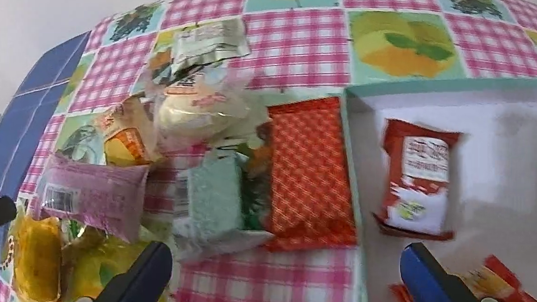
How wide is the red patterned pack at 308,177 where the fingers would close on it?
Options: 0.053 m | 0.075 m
0.053 m
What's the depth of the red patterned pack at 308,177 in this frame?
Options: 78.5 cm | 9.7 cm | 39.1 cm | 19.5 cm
19.5 cm
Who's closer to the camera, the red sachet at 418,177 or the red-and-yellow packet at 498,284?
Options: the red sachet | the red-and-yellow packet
the red-and-yellow packet
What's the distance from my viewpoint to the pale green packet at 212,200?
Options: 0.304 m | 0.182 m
0.182 m
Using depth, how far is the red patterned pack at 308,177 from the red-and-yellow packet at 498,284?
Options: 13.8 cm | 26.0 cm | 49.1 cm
13.8 cm
